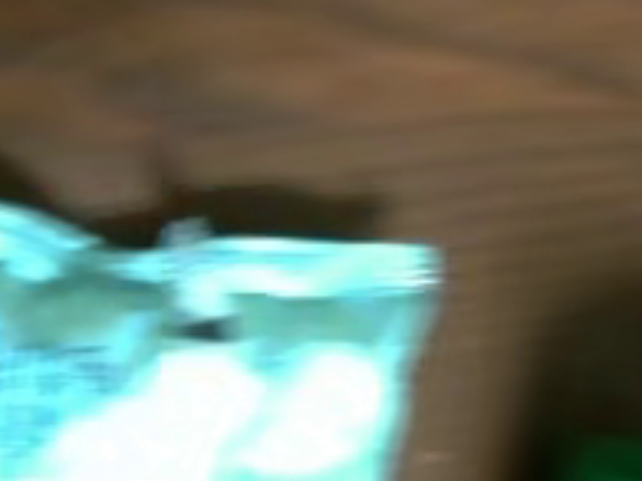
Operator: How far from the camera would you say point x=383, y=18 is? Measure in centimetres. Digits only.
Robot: 20.2
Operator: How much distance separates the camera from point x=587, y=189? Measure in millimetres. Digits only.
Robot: 223
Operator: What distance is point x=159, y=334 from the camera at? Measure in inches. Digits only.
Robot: 6.7
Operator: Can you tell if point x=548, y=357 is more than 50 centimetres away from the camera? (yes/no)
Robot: no
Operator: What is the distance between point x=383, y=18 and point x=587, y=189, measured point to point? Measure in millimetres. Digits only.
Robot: 57
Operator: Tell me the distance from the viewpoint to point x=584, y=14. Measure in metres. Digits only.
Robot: 0.218
